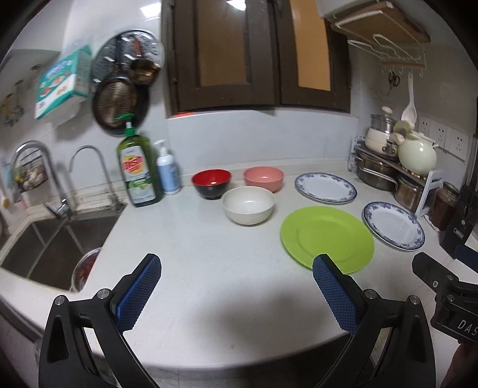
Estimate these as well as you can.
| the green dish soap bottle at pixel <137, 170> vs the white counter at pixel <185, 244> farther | The green dish soap bottle. |
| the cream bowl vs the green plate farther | The cream bowl. |
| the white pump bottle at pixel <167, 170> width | 0.062m. |
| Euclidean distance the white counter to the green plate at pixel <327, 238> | 0.298m. |
